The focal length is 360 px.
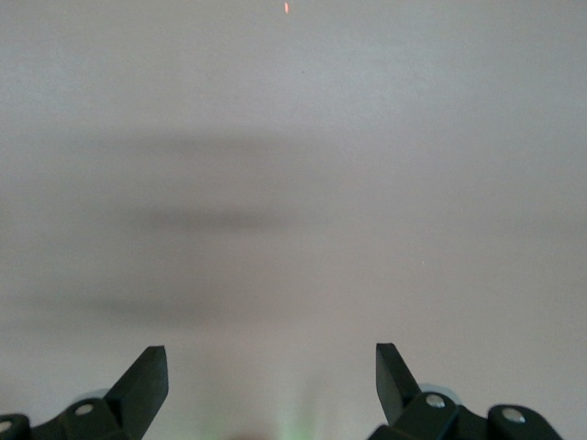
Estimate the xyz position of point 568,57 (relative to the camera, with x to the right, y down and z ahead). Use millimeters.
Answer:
(364, -220, 471)

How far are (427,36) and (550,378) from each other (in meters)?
0.61

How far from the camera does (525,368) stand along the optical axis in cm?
61.7

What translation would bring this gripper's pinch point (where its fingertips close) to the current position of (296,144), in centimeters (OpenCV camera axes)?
(1.2, -16.9, 33.8)

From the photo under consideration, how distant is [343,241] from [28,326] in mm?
534

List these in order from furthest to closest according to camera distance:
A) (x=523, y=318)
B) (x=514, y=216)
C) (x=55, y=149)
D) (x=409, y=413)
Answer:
(x=523, y=318)
(x=514, y=216)
(x=55, y=149)
(x=409, y=413)

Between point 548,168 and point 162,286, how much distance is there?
2.004 feet

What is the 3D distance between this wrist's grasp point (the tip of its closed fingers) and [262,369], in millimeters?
491

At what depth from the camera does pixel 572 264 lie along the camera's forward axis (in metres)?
0.56

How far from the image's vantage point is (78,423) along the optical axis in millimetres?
97

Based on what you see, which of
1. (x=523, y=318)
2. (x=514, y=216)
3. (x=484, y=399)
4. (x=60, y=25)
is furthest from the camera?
(x=484, y=399)

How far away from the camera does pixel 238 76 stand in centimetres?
47.5

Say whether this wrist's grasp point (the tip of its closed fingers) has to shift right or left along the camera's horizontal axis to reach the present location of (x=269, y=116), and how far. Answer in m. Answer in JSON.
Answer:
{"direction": "left", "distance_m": 0.026}

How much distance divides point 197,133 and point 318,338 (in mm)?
379

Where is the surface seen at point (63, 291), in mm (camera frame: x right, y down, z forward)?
(-371, 111, 563)

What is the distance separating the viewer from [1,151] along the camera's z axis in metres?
0.50

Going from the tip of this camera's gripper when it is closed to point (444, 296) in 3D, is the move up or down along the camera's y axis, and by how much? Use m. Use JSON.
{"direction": "down", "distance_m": 0.062}

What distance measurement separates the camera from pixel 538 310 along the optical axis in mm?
584

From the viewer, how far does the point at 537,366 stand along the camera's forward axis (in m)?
0.62

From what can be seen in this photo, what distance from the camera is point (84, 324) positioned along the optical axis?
58.1cm

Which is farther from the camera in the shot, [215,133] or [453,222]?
[453,222]

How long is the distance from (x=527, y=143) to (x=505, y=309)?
0.27 meters

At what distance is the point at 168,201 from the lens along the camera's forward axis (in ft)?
1.72

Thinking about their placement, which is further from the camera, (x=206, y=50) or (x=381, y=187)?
(x=381, y=187)

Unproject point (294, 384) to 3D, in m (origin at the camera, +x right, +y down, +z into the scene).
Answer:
(-0.002, 0.287, 0.621)

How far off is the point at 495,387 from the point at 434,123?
0.48 meters

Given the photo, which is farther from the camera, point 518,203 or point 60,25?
point 518,203
